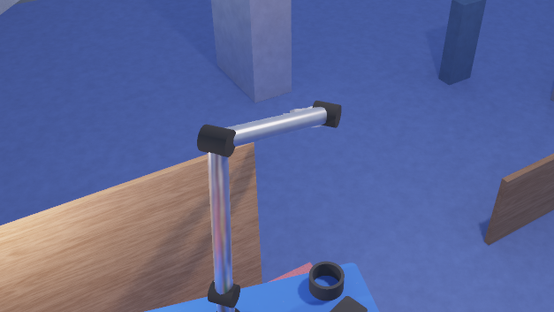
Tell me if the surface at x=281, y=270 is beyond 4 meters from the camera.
No
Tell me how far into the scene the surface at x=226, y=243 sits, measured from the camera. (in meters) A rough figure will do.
1.3 meters
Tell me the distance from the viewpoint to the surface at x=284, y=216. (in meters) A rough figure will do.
2.9 meters
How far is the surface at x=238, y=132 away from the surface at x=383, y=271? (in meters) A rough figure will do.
1.6 meters
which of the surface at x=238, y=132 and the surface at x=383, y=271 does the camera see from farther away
The surface at x=383, y=271
